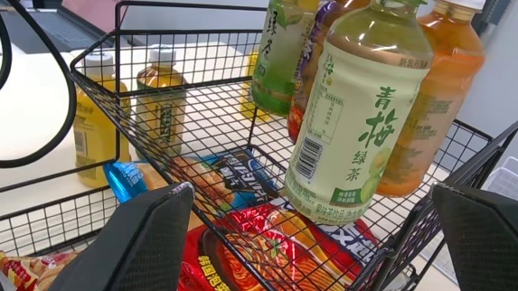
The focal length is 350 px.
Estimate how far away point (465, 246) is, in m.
0.086
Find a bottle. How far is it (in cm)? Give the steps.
Position in the image: (377, 57)
Edges: (318, 68), (409, 108)
Apparent size = sqrt((409 - 318)**2 + (108 - 68)**2) = 99 px
True size ~ 5.3 cm
Distance = focal length * true size / apparent size = 350 * 5.3 / 99 = 18.7 cm
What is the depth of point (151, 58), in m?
0.400
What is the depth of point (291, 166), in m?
0.224
